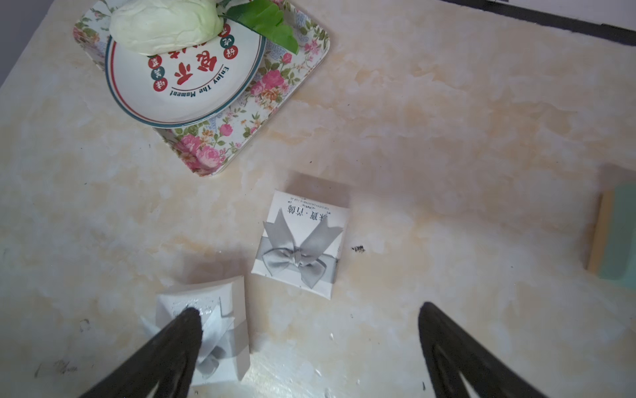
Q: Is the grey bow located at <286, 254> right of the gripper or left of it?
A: From what I can see, left.
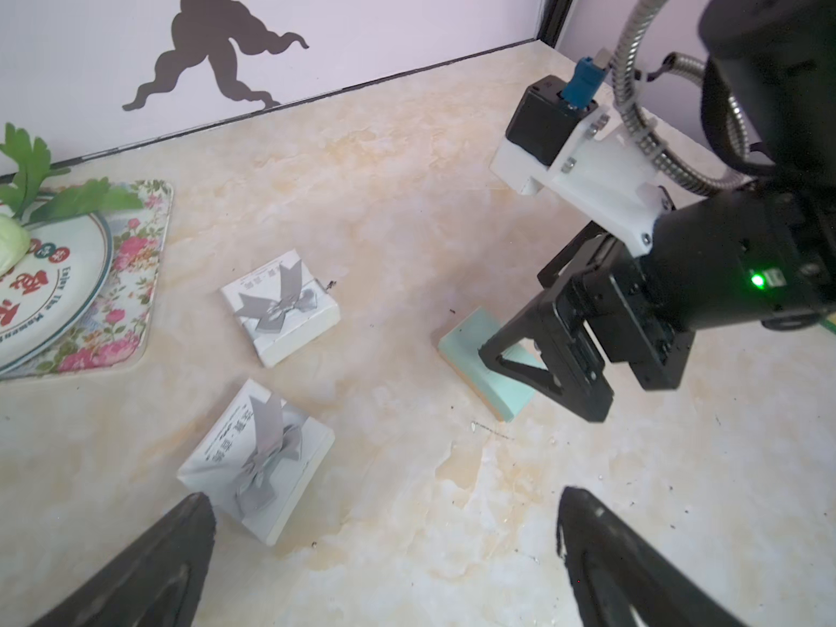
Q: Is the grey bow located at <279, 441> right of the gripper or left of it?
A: From what I can see, left.
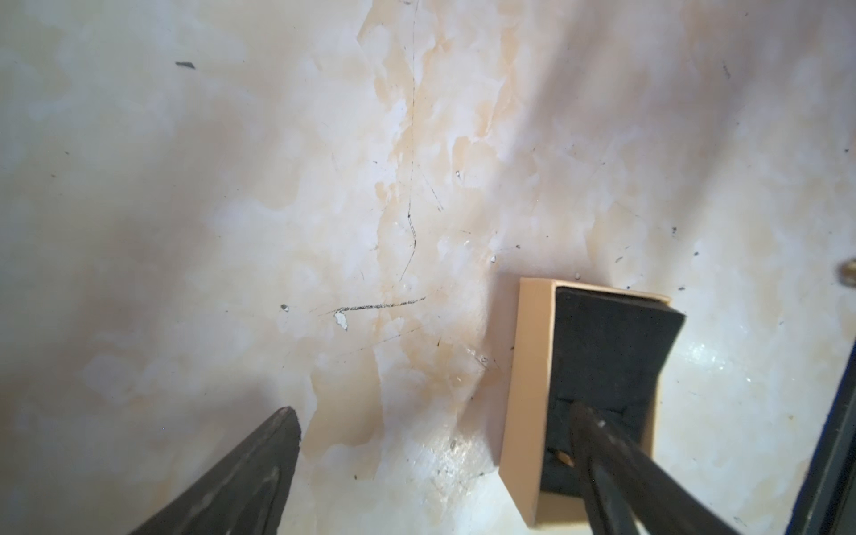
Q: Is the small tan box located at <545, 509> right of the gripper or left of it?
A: From what I can see, right.
